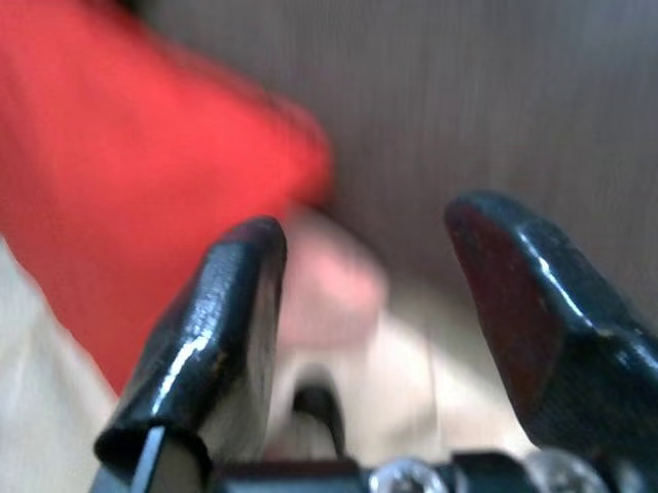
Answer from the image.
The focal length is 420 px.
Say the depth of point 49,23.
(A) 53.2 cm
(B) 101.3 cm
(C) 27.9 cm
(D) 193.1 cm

(C)

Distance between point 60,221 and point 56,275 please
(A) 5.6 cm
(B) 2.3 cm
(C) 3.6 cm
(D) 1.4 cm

(A)

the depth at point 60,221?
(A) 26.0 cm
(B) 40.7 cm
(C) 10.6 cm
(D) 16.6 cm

(A)

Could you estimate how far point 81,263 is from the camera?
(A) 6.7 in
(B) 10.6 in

(B)

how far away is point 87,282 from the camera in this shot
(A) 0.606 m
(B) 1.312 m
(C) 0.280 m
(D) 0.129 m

(C)

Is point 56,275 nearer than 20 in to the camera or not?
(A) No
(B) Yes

(B)

